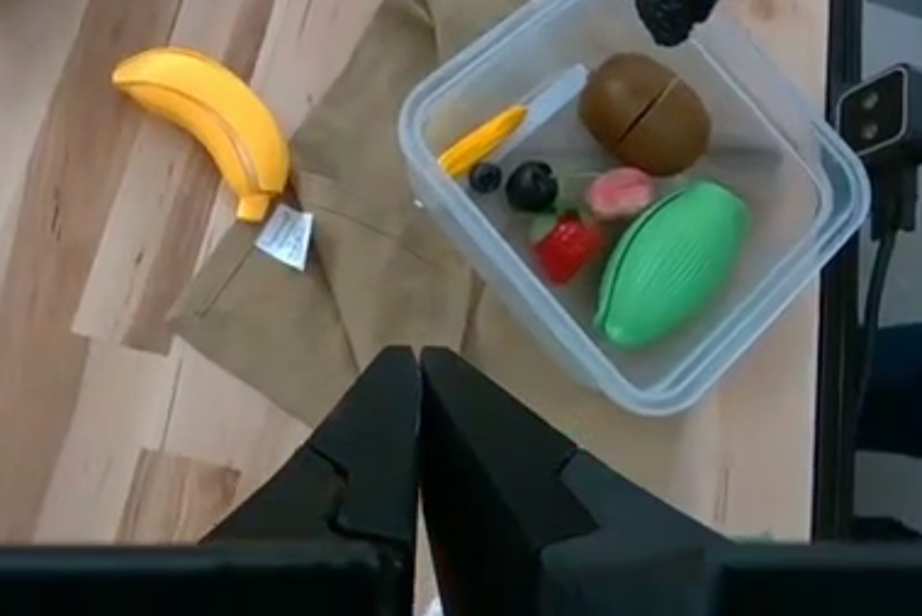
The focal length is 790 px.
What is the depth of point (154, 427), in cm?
34.2
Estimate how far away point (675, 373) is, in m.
0.326
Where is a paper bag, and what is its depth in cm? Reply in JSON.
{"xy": [378, 220], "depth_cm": 36.9}
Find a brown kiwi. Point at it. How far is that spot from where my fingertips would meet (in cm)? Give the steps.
Where the fingertips would meet: at (430, 388), depth ≈ 11.0 cm
Brown kiwi: at (645, 105), depth ≈ 37.5 cm
Forward = object depth − fingertip depth = 37.5 − 11.0 = 26.5 cm
Right of the fingertips ≈ 12.7 cm
Down from the fingertips ≈ -8.8 cm
Straight-line distance = √(forward² + right² + down²) = √(26.5² + 12.7² + (-8.8)²) = 30.7 cm
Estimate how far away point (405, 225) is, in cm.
37.5
